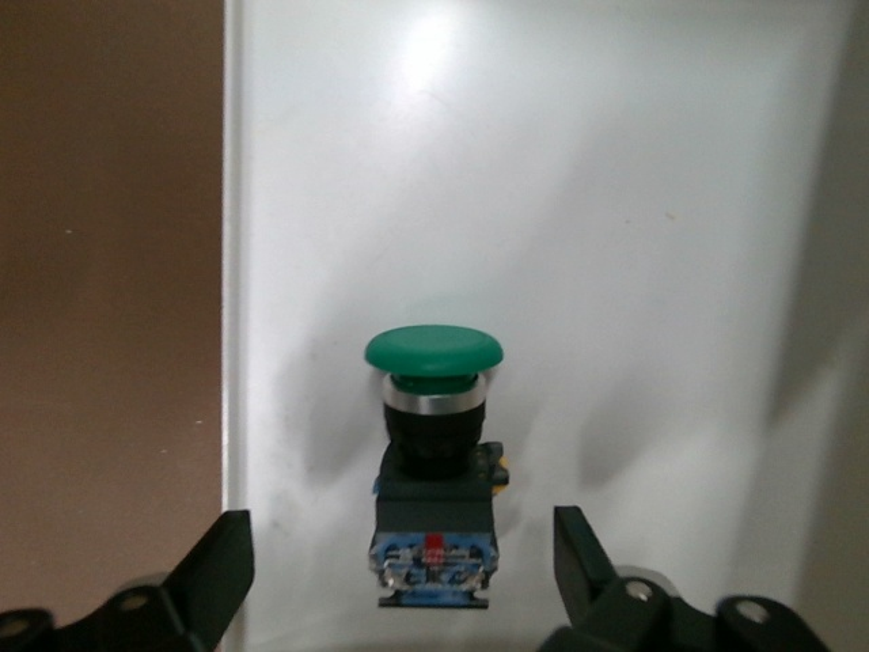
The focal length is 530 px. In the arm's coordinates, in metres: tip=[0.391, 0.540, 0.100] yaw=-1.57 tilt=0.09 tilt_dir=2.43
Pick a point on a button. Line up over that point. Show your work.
Button: at (433, 461)
Where the gripper would land: (403, 519)
Offset right in the image ≈ 0.010 m
Offset up in the image ≈ 0.027 m
Image right, in the arm's axes = (cos(yaw), sin(yaw)) = (cos(-1.57), sin(-1.57)) = (0.001, -1.000)
Image up, in the arm's axes = (-sin(yaw), cos(yaw)) = (1.000, 0.001)
Move = offset right × image right + offset up × image up = 0.010 × (0.001, -1.000) + 0.027 × (1.000, 0.001) = (0.027, -0.010) m
New position = tip + move = (0.391, 0.540) + (0.027, -0.010) = (0.418, 0.530) m
Length of the move = √(0.027² + (-0.010)²) = 0.029 m
Already lined up (within 0.02 m)? 0.029 ≥ 0.02, so no
